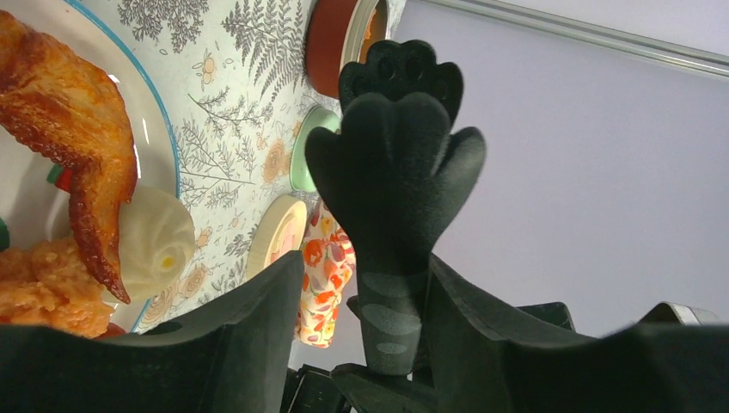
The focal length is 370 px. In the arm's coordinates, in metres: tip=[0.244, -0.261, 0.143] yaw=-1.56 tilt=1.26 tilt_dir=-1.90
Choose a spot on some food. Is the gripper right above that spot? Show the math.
Food: at (64, 118)
Going straight down, the gripper lands at: (135, 180)
Gap right in the picture: about 0.002 m
Gap up in the picture: about 0.041 m
Picture right, in the arm's axes = (cos(yaw), sin(yaw)) = (cos(-1.56), sin(-1.56)) = (0.011, -1.000)
Picture up, in the arm's axes = (-sin(yaw), cos(yaw)) = (1.000, 0.011)
Move = gap right * picture right + gap up * picture up = 0.002 * (0.011, -1.000) + 0.041 * (1.000, 0.011) = (0.041, -0.002) m
New position = tip + move = (0.244, -0.261) + (0.041, -0.002) = (0.285, -0.263) m
Distance to move = sqrt(0.041^2 + (-0.002)^2) = 0.041 m
Lined up (within 0.02 m)? 0.041 >= 0.02, so no
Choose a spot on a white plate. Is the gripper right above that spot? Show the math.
White plate: at (33, 204)
Going straight down, the gripper lands at: (135, 180)
Gap right in the picture: about -0.025 m
Gap up in the picture: about 0.009 m, ignoring height (the point only appears below the landing spot because of the viewpoint)
Picture right, in the arm's axes = (cos(yaw), sin(yaw)) = (cos(-1.56), sin(-1.56)) = (0.011, -1.000)
Picture up, in the arm's axes = (-sin(yaw), cos(yaw)) = (1.000, 0.011)
Move = gap right * picture right + gap up * picture up = -0.025 * (0.011, -1.000) + 0.009 * (1.000, 0.011) = (0.009, 0.025) m
New position = tip + move = (0.244, -0.261) + (0.009, 0.025) = (0.253, -0.236) m
Distance to move = sqrt(0.009^2 + 0.025^2) = 0.027 m
Lined up (within 0.02 m)? 0.027 >= 0.02, so no
